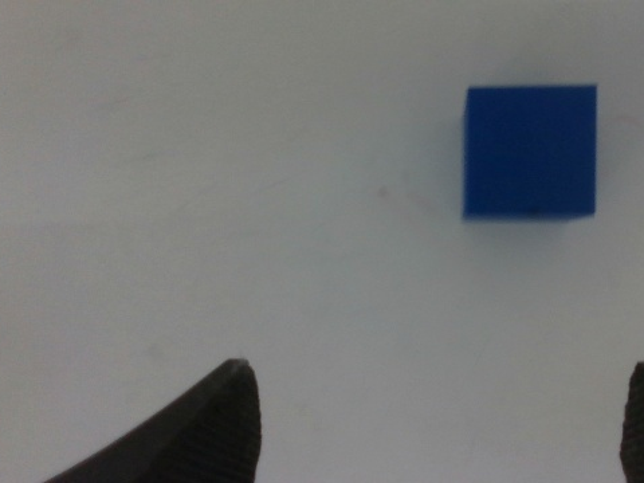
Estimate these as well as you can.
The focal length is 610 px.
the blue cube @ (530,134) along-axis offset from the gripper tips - 14.0 centimeters
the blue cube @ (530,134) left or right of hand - right
